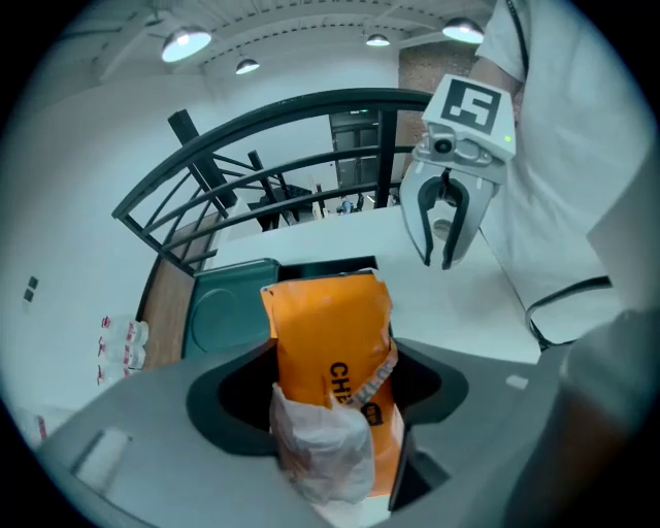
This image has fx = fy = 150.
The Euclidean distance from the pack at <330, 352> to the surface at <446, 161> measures 21.1 cm.
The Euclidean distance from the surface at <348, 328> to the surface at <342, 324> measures 0.5 cm.
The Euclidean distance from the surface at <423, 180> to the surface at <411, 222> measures 5.0 cm.
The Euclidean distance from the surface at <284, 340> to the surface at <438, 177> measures 20.3 cm.
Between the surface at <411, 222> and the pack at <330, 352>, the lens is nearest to the pack at <330, 352>.
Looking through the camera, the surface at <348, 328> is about 8.5 cm away.
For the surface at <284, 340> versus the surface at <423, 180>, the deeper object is the surface at <423, 180>.
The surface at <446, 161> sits 12.9 cm from the camera.
